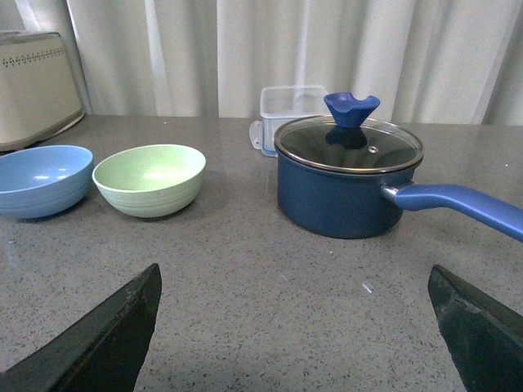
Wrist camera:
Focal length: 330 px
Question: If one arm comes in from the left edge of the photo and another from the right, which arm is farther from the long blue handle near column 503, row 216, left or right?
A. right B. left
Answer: B.

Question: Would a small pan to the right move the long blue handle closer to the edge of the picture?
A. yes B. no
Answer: B.

